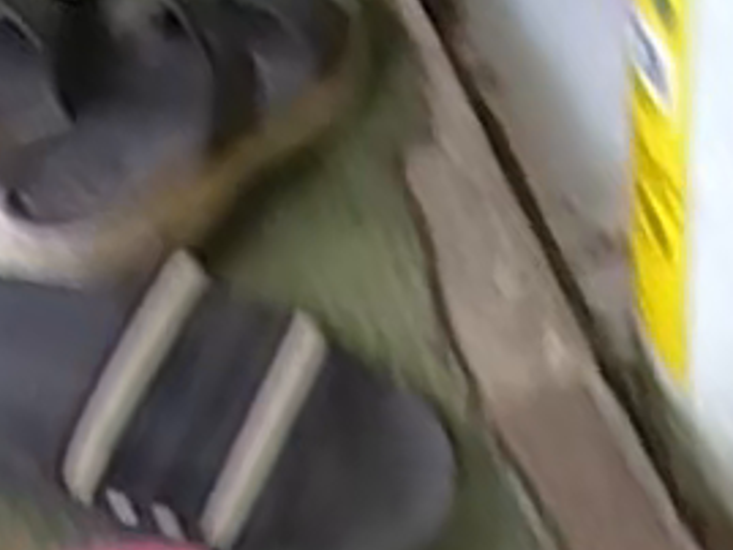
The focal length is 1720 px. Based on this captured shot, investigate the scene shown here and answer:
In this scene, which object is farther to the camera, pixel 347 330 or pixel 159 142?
pixel 159 142

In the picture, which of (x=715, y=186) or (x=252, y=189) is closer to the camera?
(x=715, y=186)

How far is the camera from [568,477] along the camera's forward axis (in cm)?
68.1

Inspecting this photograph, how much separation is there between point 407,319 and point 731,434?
0.15m

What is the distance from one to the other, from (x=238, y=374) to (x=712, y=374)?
0.21m

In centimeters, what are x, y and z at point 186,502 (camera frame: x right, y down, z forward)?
(-6.4, 8.2, 63.8)

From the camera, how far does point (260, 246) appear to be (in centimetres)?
77.6

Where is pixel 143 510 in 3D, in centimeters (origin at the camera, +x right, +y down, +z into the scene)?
(-8.0, 8.6, 64.5)

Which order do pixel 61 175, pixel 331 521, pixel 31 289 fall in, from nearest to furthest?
pixel 331 521, pixel 31 289, pixel 61 175

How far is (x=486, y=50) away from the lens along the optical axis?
1.21 metres

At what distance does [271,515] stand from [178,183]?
20.8 centimetres

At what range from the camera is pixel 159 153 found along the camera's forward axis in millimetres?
829

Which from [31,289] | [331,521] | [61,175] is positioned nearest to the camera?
[331,521]

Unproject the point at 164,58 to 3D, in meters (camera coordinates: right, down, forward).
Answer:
(-0.098, -0.106, 0.862)

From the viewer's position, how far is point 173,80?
0.86 m

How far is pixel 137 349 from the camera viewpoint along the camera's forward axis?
0.66 metres

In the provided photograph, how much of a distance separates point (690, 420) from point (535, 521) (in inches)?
4.89

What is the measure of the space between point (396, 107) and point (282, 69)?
0.194 ft

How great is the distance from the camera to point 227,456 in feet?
2.07

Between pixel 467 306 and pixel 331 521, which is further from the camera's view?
pixel 467 306

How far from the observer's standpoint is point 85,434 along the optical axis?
0.66 m

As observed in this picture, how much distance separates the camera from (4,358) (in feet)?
2.28

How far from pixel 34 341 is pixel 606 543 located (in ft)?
0.78
